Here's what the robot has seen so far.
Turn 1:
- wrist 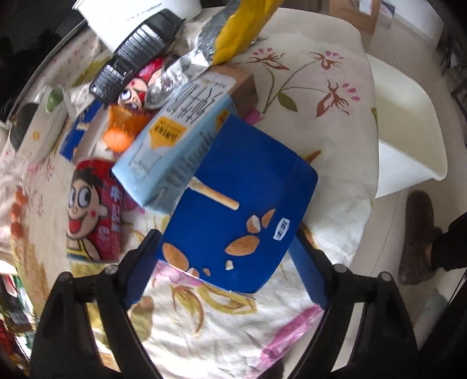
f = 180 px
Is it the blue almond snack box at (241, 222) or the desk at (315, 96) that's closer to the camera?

The blue almond snack box is the nearer one.

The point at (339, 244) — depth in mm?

Close to 109 mm.

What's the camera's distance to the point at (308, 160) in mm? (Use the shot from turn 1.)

It's about 124 mm away.

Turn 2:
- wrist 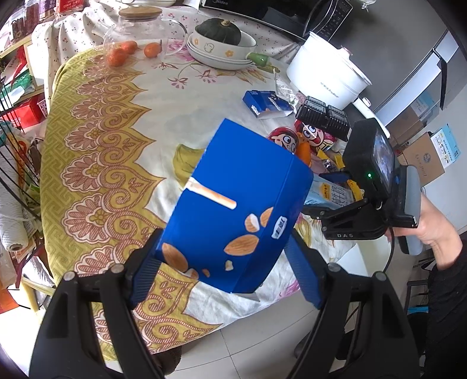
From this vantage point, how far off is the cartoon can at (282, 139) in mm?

241 mm.

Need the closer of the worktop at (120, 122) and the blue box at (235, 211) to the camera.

The closer one is the blue box.

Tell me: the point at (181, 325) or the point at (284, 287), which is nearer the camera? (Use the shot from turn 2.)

That's the point at (181, 325).

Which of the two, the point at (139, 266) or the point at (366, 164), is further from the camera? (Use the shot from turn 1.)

The farther one is the point at (366, 164).

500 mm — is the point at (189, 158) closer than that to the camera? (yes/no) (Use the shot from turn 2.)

yes

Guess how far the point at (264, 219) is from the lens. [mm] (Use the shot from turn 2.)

I'd say 93 mm.

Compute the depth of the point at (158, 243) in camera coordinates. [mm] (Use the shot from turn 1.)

That's 98 mm.

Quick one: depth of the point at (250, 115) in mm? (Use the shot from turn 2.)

The depth is 315 mm.

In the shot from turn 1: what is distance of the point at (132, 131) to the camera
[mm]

Approximately 106 mm.

